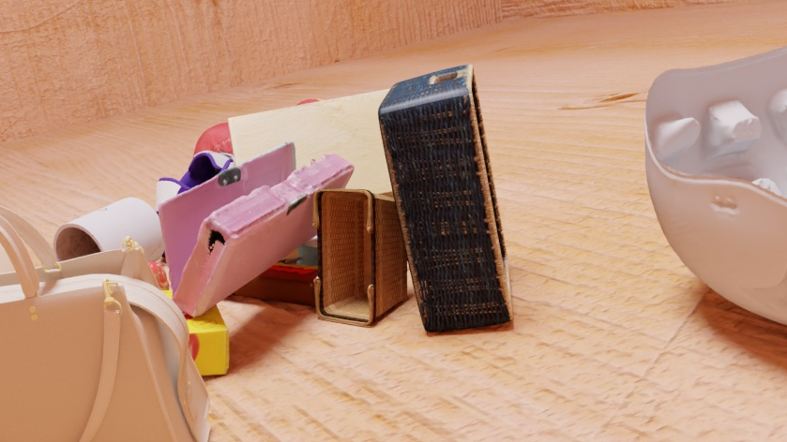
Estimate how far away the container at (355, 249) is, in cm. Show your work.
Edges: (360, 189), (360, 325)
Real size ≈ 11.8 cm
Size in the image = 325 − 189 = 136 px
Focal length ≈ 860 px
Distance = focal length × real size ÷ size in the image = 860 × 11.8 ÷ 136 = 74.6 cm
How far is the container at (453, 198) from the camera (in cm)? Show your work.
Edges: (422, 75), (468, 329)
Real size ≈ 21.1 cm
Size in the image = √((468 − 422)² + (329 − 75)²) = 258 px
Distance = focal length × real size ÷ size in the image = 860 × 21.1 ÷ 258 = 70.3 cm
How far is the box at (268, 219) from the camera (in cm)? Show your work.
Edges: (170, 283), (350, 163)
Real size ≈ 19.0 cm
Size in the image = √((350 − 170)² + (283 − 163)²) = 216 px
Distance = focal length × real size ÷ size in the image = 860 × 19.0 ÷ 216 = 75.6 cm
